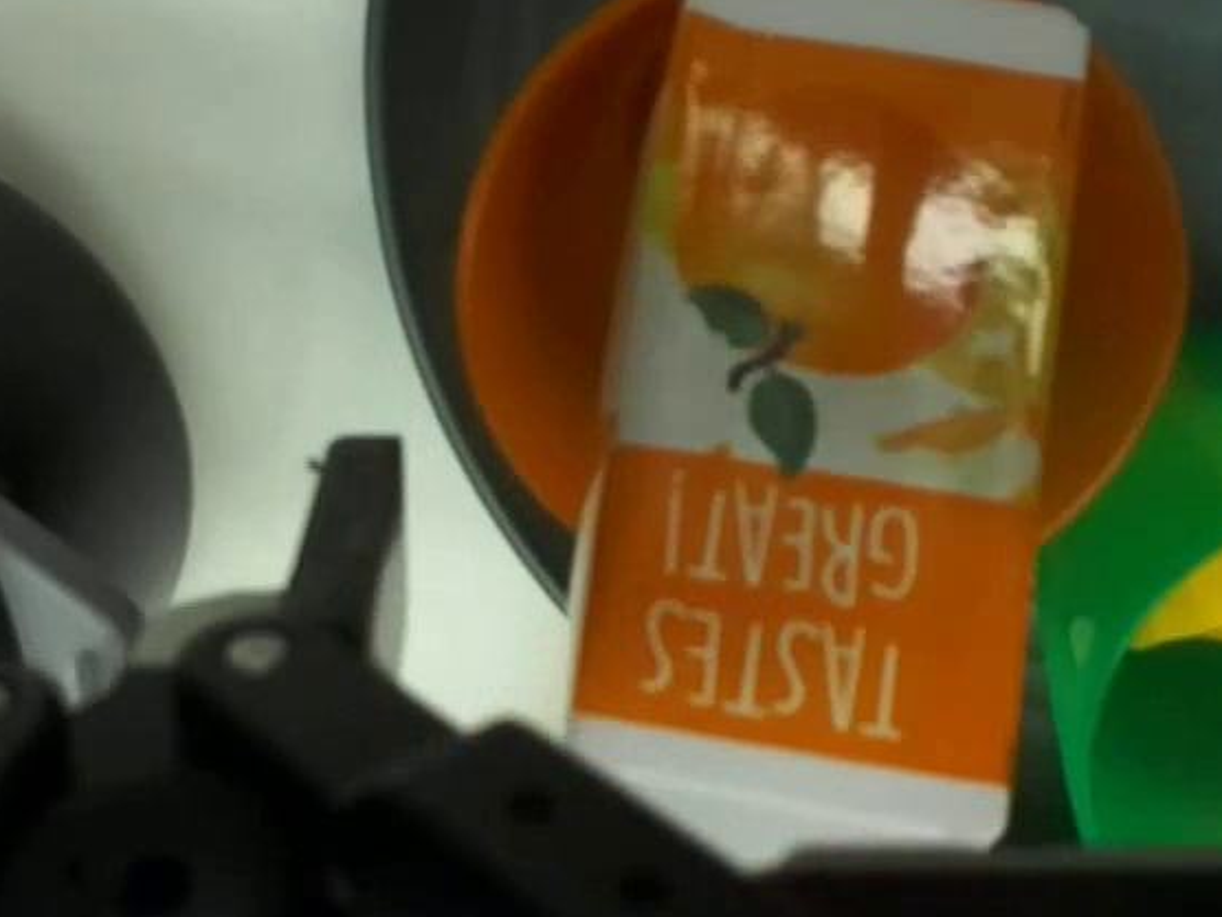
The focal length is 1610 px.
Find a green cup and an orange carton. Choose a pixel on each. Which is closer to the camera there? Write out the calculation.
Green cup: pixel (1212, 761), depth ≈ 23.0 cm
Orange carton: pixel (812, 526), depth ≈ 14.9 cm
Comparison: 14.9 < 23.0
Answer: orange carton
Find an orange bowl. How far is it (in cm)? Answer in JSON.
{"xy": [559, 179], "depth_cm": 18.4}
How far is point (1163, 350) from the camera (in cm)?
17.2
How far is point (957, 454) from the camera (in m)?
0.15
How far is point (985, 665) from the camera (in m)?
0.15
